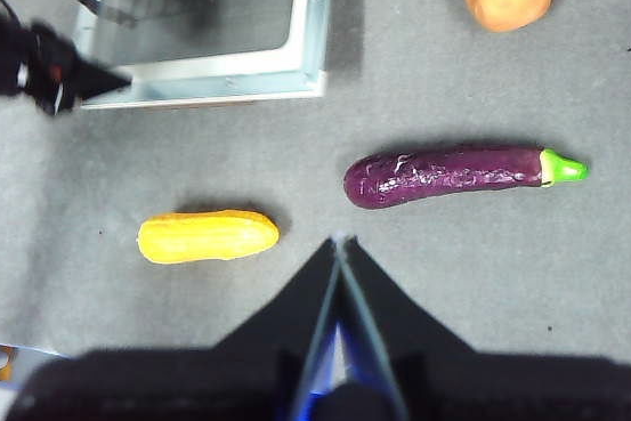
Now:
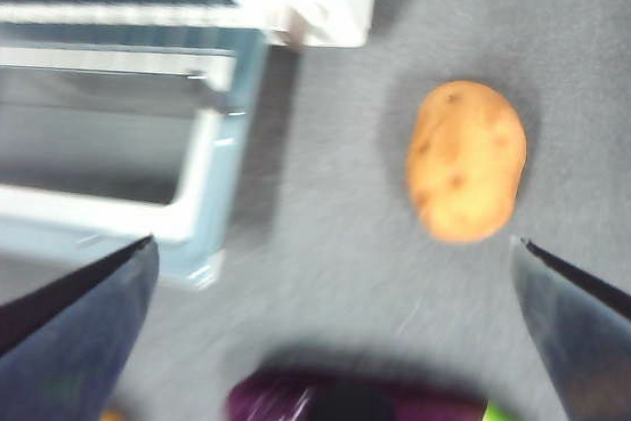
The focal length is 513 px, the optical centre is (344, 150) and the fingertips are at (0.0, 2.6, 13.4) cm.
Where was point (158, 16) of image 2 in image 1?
out of view
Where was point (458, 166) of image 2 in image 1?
out of view
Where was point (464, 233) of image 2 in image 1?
[510, 16]
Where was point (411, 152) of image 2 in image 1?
out of view
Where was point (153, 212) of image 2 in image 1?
[271, 54]
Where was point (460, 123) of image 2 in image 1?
out of view
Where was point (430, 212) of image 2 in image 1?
[481, 5]
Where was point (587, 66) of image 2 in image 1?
out of view
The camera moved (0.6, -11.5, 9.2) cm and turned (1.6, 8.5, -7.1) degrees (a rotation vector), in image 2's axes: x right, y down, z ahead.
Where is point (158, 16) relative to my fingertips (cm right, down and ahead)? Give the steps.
In image 1: out of view, so can't triangulate
Depth ≈ 34.2 cm
Right of the camera = (x − centre x) × depth ÷ focal length = (158 − 344) × 34.2 ÷ 513 = -12.4 cm
Down from the camera = (y − centre y) × depth ÷ focal length = (16 − 150) × 34.2 ÷ 513 = -8.9 cm
Offset = (right, down, depth) − fingertips = (-12.4, -8.9, 34.2) − (0.0, 2.6, 13.4) = (-12.4, -11.5, 20.8) cm
If I closed now, would that point be between the fingertips? no
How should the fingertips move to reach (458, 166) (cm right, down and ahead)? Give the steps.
In image 1: out of view, so can't triangulate
Depth ≈ 27.5 cm
Right of the camera = (x − centre x) × depth ÷ focal length = (458 − 344) × 27.5 ÷ 513 = 6.1 cm
Down from the camera = (y − centre y) × depth ÷ focal length = (166 − 150) × 27.5 ÷ 513 = 0.9 cm
Offset = (right, down, depth) − fingertips = (6.1, 0.9, 27.5) − (0.0, 2.6, 13.4) = (6.1, -1.7, 14.1) cm
If I closed now, would that point be between the fingertips? no
